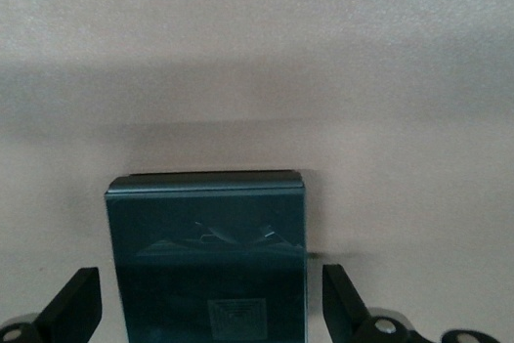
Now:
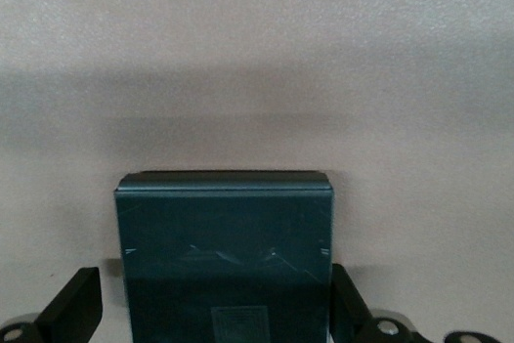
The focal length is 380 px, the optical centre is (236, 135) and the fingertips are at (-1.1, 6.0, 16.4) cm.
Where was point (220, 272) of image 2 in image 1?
[206, 266]
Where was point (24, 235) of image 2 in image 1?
[16, 228]
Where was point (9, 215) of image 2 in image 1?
[2, 210]
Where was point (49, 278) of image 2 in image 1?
[38, 272]
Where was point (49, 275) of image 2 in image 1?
[38, 269]
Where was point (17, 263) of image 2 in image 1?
[8, 256]
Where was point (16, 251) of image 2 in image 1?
[7, 244]
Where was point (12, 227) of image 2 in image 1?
[4, 221]
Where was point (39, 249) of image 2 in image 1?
[31, 244]
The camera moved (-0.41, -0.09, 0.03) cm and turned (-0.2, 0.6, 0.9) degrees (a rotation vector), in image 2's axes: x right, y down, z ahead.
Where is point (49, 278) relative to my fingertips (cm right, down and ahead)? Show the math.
Match in image 1: (38, 272)
Lens distortion: small, but the point shifts too little to triangulate reliably
Depth by eye ≈ 15.0 cm
Right of the camera = (x − centre x) × depth / focal length = (49 − 236) × 15.0 / 380 = -7.4 cm
Down from the camera = (y − centre y) × depth / focal length = (278 − 135) × 15.0 / 380 = 5.6 cm
From the fingertips = (right, down, depth) − fingertips = (-7.4, 5.6, 15.0) − (-1.1, 6.0, 16.4) = (-6.3, -0.4, -1.4) cm
Would closing now pinch that exact spot? no
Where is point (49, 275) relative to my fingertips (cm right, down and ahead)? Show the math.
Match in image 1: (38, 269)
Lens distortion: small, but the point shifts too little to triangulate reliably
Depth by eye ≈ 15.0 cm
Right of the camera = (x − centre x) × depth / focal length = (49 − 236) × 15.0 / 380 = -7.4 cm
Down from the camera = (y − centre y) × depth / focal length = (275 − 135) × 15.0 / 380 = 5.5 cm
From the fingertips = (right, down, depth) − fingertips = (-7.4, 5.5, 15.0) − (-1.1, 6.0, 16.4) = (-6.3, -0.5, -1.4) cm
Would closing now pinch that exact spot? no
